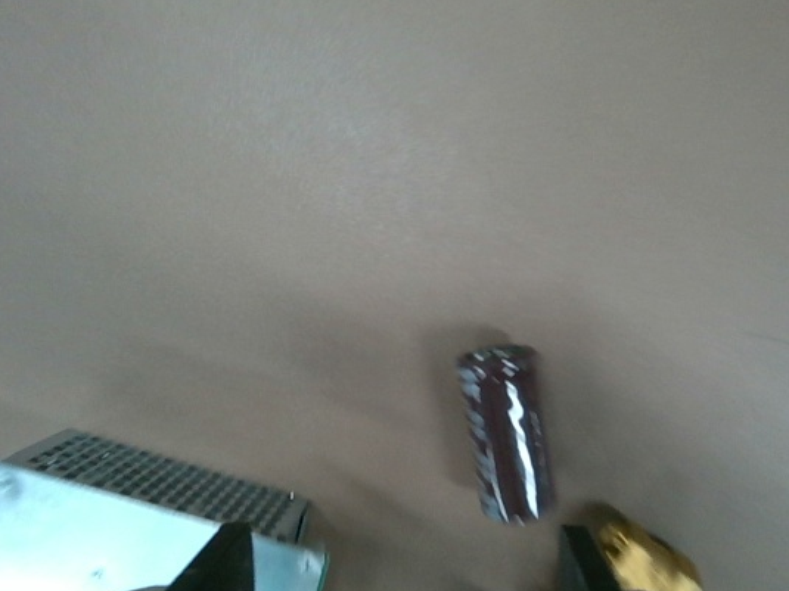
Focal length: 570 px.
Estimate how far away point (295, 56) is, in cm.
21.3
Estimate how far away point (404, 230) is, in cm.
22.2
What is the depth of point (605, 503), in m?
0.24
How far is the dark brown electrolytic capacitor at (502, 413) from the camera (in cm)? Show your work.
True size ≈ 6.6 cm
Opposite edges: (494, 347), (517, 523)
Size in the image = √((517 − 494)² + (523 − 347)²) = 177 px
Depth = focal length × true size ÷ size in the image = 570 × 6.6 ÷ 177 = 21.3 cm
